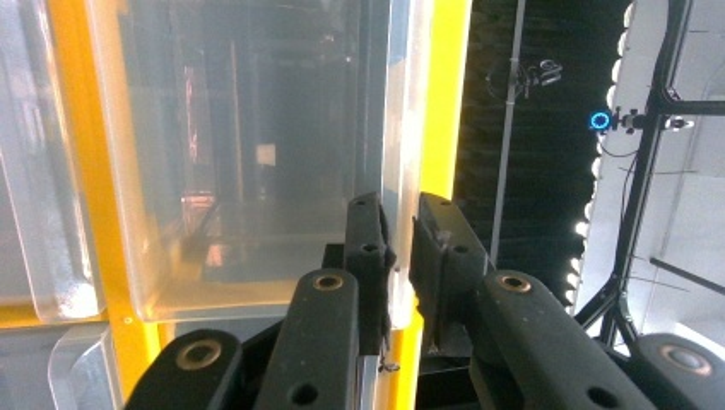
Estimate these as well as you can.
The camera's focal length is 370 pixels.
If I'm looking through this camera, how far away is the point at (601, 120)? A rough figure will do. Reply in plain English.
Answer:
About 1437 millimetres.
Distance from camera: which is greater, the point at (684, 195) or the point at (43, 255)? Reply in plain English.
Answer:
The point at (684, 195).
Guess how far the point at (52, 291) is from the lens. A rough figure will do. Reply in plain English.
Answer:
105 millimetres from the camera.
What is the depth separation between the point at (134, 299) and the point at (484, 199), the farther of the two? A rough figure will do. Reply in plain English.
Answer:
About 2245 millimetres.
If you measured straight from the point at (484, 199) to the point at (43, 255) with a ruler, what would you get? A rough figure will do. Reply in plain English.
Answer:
That's roughly 2406 millimetres.
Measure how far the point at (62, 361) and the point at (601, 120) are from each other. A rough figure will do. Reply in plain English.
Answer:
Around 1719 millimetres, point to point.
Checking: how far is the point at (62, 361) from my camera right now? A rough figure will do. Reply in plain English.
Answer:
It's roughly 111 millimetres from the lens.
